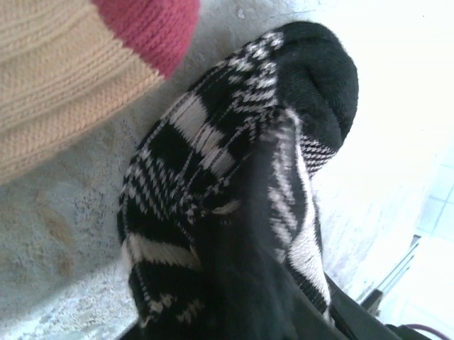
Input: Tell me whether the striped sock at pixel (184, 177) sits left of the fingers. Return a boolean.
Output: true
